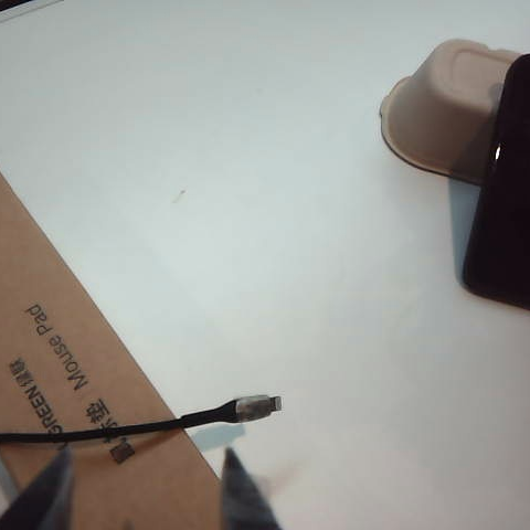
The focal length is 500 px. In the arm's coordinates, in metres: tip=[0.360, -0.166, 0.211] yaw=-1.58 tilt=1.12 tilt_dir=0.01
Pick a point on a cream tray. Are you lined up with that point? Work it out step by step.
Cream tray: pixel (441, 104)
Going straight down, the gripper lands: below the picture
Error right in the picture ≈ 0.174 m
Error up in the picture ≈ 0.284 m
Picture right, in the arm's axes = (cos(yaw), sin(yaw)) = (cos(-1.58), sin(-1.58)) = (-0.009, -1.000)
Picture up, in the arm's axes = (-sin(yaw), cos(yaw)) = (1.000, -0.009)
Move = error right × picture right + error up × picture up = 0.174 × (-0.009, -1.000) + 0.284 × (1.000, -0.009) = (0.282, -0.177) m
Target = tip + move = (0.360, -0.166) + (0.282, -0.177) = (0.642, -0.343) m
Distance to move = √(0.282² + (-0.177)²) = 0.333 m
Lined up (within 0.02 m)? 0.333 ≥ 0.02, so no
